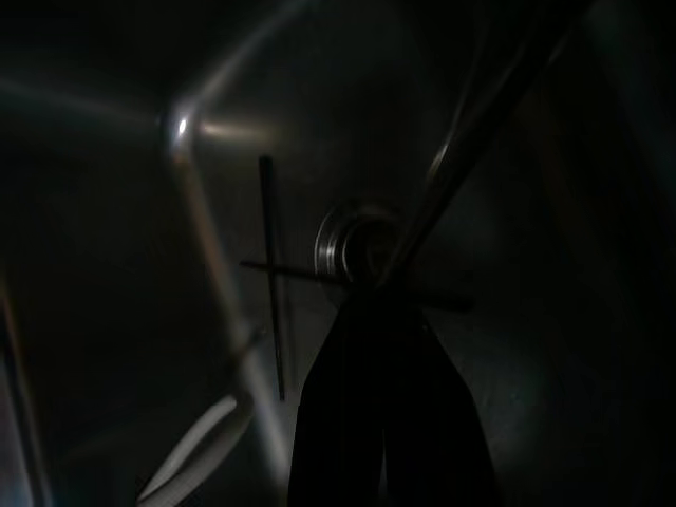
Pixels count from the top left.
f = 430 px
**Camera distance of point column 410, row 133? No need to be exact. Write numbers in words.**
twenty-nine centimetres

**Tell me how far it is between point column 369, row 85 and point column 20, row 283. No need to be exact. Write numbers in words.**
twenty-seven centimetres

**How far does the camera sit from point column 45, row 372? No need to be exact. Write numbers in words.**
twenty-eight centimetres

